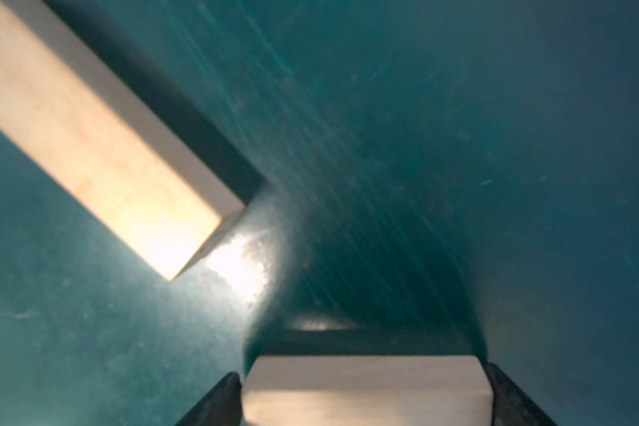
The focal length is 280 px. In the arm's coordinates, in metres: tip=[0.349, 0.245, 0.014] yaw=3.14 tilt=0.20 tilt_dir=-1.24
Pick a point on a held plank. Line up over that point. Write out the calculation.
Held plank: at (365, 406)
Spot straight below the gripper: (351, 386)
Error right in the picture ~ 0.005 m
Error up in the picture ~ 0.005 m, after correcting for the viewing angle (in raw pixels, the point is below the landing spot)
Picture right, in the arm's axes = (cos(yaw), sin(yaw)) = (cos(3.14), sin(3.14)) = (-1.000, 0.002)
Picture up, in the arm's axes = (-sin(yaw), cos(yaw)) = (-0.002, -1.000)
Move = error right * picture right + error up * picture up = 0.005 * (-1.000, 0.002) + 0.005 * (-0.002, -1.000) = (-0.005, -0.005) m
Goal = tip + move = (0.349, 0.245) + (-0.005, -0.005) = (0.344, 0.240) m
Distance to move = sqrt((-0.005)**2 + (-0.005)**2) = 0.007 m
Lined up before moving (within 0.02 m)? 0.007 < 0.02, so yes
